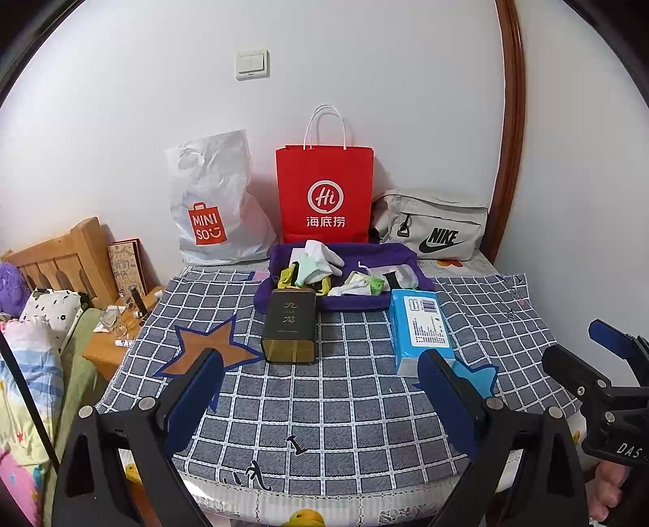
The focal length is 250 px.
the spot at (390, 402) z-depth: 323mm.
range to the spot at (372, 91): 519mm.
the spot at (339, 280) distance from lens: 563mm.
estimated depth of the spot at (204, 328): 437mm.
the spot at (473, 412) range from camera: 62mm.
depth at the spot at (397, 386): 346mm.
